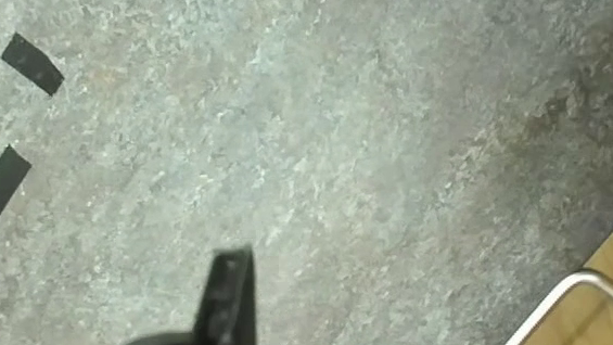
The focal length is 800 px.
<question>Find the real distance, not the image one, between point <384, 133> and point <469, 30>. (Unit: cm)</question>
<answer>Roughly 18.9 centimeters.</answer>
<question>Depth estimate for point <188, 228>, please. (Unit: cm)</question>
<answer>Roughly 125.5 centimeters.</answer>
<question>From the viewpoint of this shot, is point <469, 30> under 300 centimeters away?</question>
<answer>Yep.</answer>
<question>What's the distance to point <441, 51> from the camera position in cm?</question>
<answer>Roughly 113.0 centimeters.</answer>
